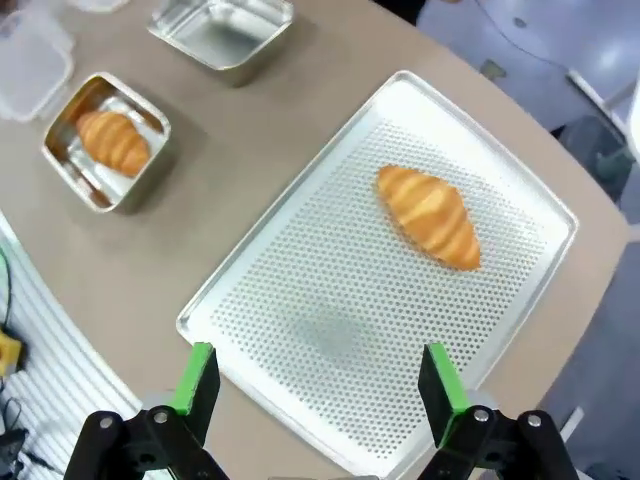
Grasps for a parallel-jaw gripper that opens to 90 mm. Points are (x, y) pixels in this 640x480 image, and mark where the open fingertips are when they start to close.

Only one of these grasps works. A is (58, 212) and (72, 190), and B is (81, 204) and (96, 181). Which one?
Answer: B

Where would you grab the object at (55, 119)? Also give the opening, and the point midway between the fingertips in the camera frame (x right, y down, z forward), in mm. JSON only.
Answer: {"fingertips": [[76, 196], [91, 177]], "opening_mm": 30, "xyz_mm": [-292, -74, 376]}

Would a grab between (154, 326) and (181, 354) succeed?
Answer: No

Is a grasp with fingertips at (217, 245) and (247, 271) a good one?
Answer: Yes

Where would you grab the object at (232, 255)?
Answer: [[233, 238], [253, 252]]

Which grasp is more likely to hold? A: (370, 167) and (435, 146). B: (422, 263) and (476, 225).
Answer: B

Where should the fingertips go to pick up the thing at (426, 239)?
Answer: [[395, 235], [463, 197]]

